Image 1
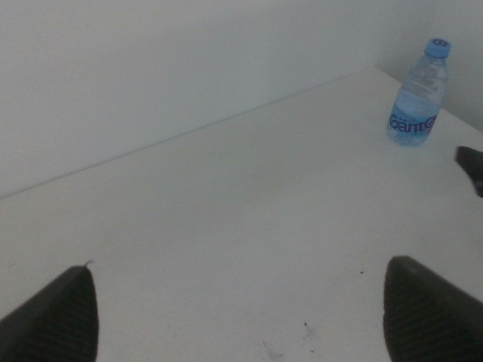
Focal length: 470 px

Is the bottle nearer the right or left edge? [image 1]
right
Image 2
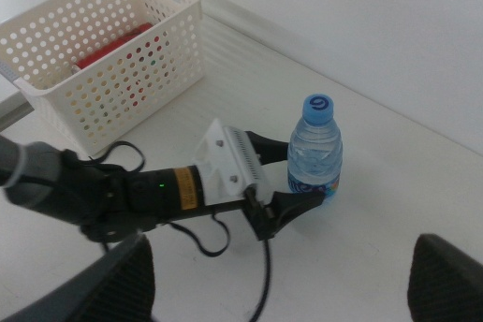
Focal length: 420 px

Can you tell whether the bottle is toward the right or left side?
right
